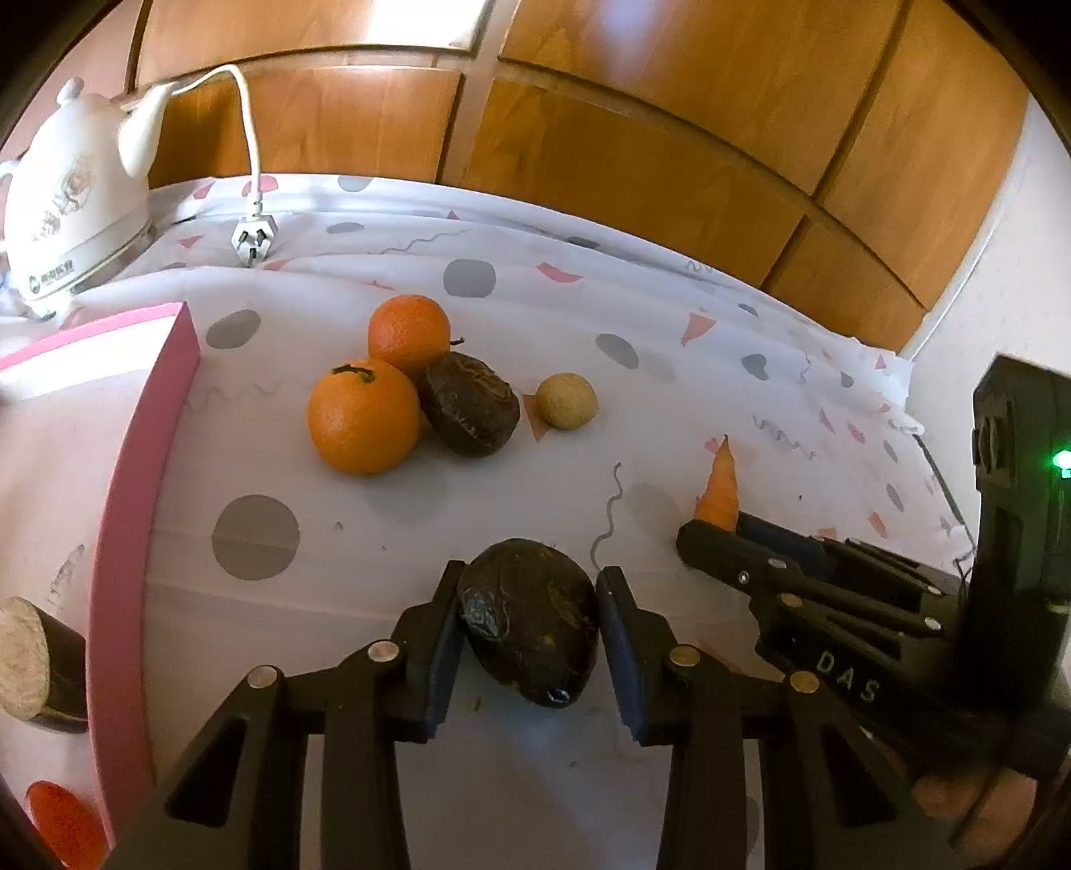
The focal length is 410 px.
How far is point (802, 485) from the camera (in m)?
0.223
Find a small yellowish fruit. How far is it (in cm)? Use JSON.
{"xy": [567, 403], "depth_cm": 17.4}
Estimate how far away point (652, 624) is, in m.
0.088
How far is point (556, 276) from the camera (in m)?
0.234
